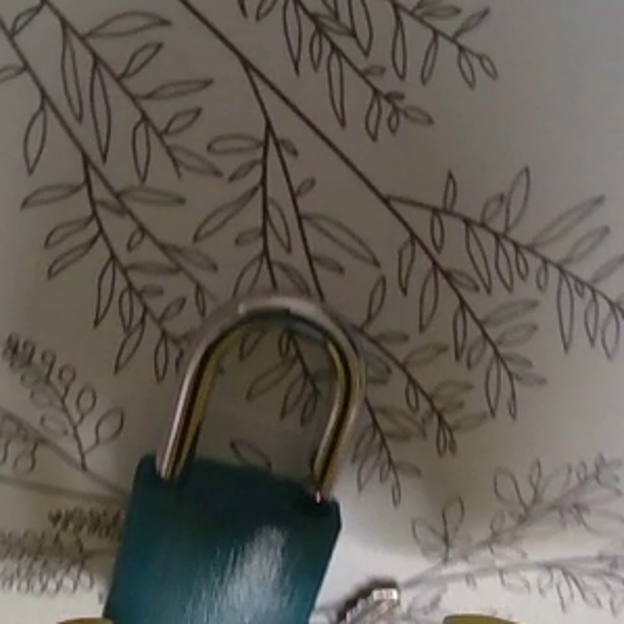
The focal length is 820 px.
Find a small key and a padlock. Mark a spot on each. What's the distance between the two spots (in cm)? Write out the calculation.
Small key: at (374, 604), depth ≈ 11.0 cm
Padlock: at (226, 541), depth ≈ 9.5 cm
Offset in the image plane ≈ 2.3 cm
Depth offset = 11.0 − 9.5 = 1.5 cm
Distance = √(offset in the image plane² + depth offset²) = √(2.3² + 1.5²) = 2.7 cm
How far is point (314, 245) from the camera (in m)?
0.092
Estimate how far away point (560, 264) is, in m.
0.093
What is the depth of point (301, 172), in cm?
8.9
